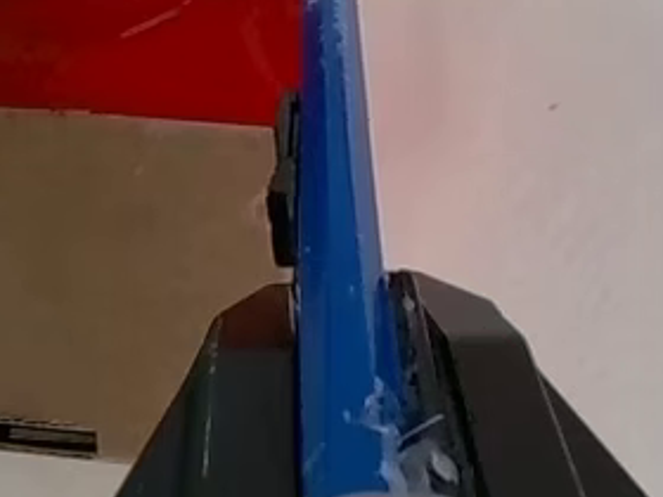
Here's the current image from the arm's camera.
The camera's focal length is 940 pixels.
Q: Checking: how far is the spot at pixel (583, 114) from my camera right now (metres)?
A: About 0.195 m
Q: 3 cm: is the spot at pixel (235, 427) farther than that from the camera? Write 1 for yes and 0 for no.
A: 1
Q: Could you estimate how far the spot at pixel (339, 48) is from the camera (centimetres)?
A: About 10.4 cm
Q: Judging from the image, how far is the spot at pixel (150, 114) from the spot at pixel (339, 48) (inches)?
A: About 1.7 in
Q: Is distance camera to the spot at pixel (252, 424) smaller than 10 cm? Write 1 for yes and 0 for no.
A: 1
